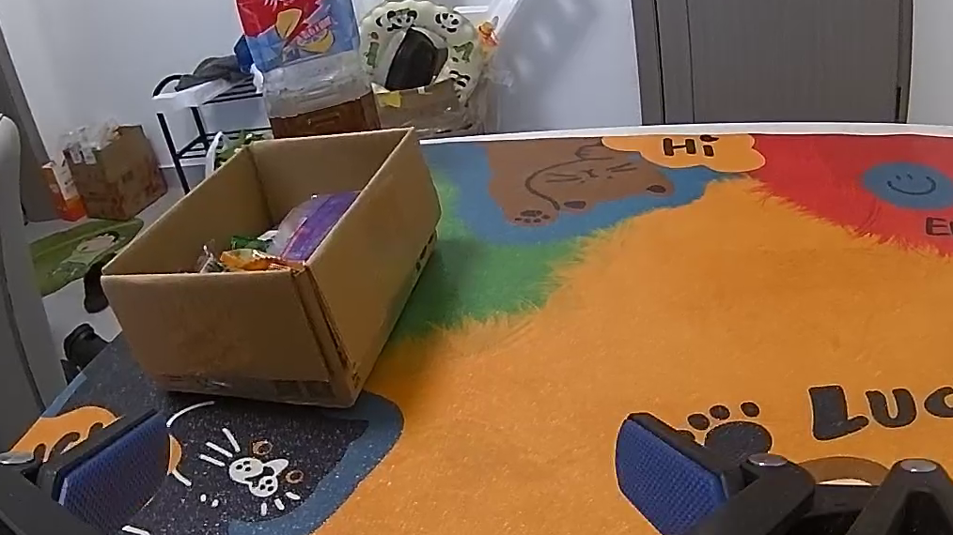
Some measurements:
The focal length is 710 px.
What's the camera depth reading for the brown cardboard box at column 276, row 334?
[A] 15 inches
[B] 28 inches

A

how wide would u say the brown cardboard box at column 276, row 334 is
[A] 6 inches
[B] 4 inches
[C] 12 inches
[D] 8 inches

D

